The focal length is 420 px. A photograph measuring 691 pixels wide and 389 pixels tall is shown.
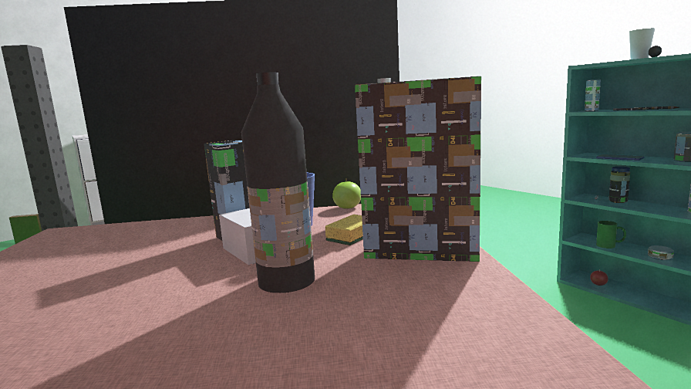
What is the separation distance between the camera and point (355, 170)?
1399 mm

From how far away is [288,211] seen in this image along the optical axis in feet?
1.940

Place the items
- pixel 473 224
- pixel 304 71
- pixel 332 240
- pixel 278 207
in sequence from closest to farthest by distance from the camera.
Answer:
pixel 278 207
pixel 473 224
pixel 332 240
pixel 304 71

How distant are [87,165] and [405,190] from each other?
1461 mm

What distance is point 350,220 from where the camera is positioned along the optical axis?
852mm

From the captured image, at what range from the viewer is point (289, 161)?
58.0 centimetres

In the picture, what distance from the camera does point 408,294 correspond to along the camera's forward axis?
1.920 ft

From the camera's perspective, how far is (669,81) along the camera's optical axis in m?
1.684

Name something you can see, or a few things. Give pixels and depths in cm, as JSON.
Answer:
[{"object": "box", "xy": [420, 168], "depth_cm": 67.1}, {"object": "sponge", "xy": [345, 230], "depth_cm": 79.5}, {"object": "bottle", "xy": [278, 191], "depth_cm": 58.1}]

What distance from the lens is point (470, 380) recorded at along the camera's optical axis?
0.401m

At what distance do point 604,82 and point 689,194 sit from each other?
1.903 feet

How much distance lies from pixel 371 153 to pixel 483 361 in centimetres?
36.1

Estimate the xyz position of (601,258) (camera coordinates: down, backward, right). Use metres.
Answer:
(0.309, -2.024, 1.231)

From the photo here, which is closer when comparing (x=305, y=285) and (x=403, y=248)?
(x=305, y=285)

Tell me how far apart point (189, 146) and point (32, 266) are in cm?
62.6

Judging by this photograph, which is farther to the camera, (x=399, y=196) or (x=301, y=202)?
(x=399, y=196)

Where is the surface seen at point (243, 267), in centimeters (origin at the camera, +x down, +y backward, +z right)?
(12.5, -72.1, -17.5)

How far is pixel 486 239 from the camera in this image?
8.849ft
